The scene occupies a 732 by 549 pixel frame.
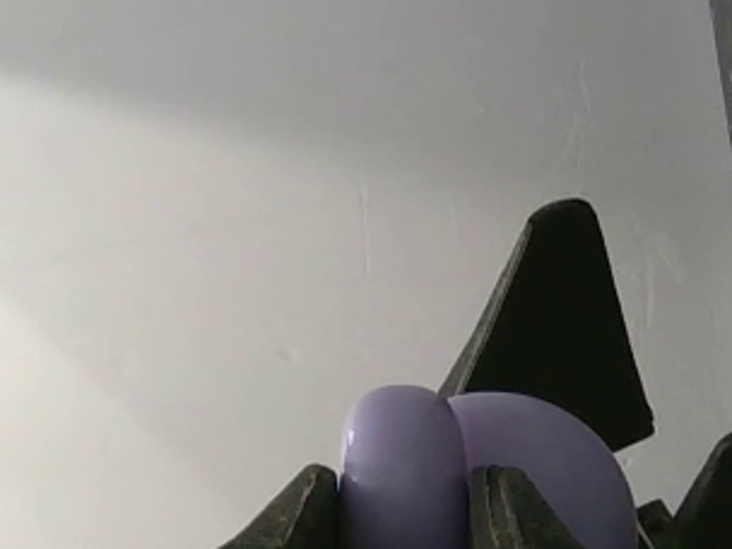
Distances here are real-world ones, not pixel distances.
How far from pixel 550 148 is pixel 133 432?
1.541 ft

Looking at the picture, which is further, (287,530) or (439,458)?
(439,458)

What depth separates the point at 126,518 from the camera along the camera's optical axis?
917mm

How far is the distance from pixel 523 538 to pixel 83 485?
89.1 centimetres

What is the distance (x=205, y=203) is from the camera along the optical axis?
0.901 m

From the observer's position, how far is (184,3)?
0.905m

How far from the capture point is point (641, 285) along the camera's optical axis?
811 millimetres

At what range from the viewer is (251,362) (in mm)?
891

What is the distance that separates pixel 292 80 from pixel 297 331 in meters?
0.225

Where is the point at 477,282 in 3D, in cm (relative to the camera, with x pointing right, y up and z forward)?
(10.0, -0.8, 84.6)

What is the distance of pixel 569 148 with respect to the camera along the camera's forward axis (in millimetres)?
828

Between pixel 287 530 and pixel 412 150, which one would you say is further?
pixel 412 150

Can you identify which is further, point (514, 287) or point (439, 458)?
point (514, 287)

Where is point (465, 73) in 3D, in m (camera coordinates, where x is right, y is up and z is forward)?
(0.089, 0.175, 0.850)

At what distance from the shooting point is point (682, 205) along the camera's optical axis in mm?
802

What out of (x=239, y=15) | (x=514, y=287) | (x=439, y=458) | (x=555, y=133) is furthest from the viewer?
(x=239, y=15)

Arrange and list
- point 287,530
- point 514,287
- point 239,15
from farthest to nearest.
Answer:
point 239,15 > point 514,287 > point 287,530

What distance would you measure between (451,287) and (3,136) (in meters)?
0.448

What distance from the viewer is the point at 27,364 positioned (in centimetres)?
93.9

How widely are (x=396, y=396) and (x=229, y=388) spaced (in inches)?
30.14

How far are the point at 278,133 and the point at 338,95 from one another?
0.065m

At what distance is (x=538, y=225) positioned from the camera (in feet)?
0.720

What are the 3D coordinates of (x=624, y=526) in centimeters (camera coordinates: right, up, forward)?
(4.4, -4.3, 15.5)
